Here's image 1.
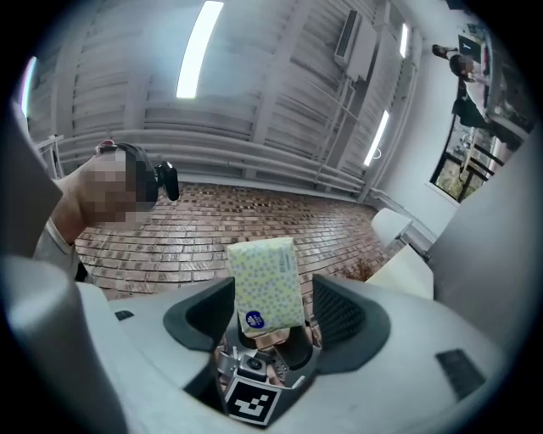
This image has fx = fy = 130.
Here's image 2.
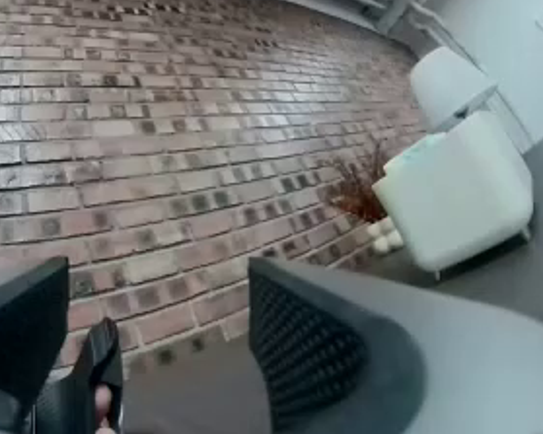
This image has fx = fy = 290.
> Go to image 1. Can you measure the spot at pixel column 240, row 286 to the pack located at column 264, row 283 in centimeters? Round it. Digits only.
3
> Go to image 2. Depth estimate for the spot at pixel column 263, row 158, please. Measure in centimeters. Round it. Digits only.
94
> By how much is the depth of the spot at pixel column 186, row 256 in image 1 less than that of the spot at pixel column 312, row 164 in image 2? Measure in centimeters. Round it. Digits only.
47
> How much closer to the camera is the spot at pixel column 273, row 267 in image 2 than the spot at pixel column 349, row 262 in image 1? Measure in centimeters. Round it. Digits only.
87
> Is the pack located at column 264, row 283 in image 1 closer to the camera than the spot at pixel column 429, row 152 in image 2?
Yes
